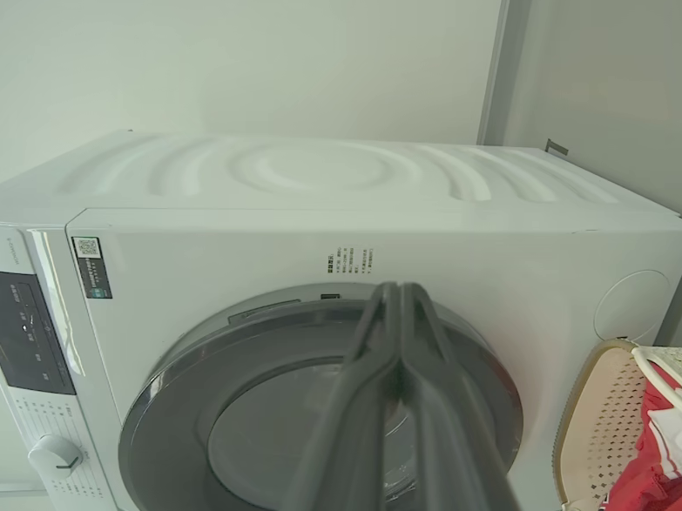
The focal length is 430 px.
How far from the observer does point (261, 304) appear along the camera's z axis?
0.437 meters

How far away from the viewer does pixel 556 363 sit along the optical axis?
0.489 metres

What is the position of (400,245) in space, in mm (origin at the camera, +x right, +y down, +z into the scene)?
(57, -9, 425)

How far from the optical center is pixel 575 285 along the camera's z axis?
457 mm

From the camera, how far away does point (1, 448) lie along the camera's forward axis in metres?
1.203

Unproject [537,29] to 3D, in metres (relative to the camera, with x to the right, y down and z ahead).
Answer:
(0.426, -0.493, 0.936)

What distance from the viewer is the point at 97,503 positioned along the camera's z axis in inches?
22.31

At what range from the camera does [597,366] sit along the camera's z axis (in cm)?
45.0

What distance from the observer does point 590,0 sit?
74.5cm

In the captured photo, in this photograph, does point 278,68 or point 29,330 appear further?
point 278,68

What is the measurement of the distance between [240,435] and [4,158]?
2.943 feet

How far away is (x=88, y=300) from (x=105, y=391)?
11.8 cm

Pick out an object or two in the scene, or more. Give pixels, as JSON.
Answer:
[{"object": "machine", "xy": [350, 179]}]

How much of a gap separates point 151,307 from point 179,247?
74 mm

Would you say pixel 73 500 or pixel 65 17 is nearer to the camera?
pixel 73 500

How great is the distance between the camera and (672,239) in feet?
1.481

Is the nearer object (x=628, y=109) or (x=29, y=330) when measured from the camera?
(x=29, y=330)

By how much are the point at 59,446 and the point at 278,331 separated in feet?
1.152
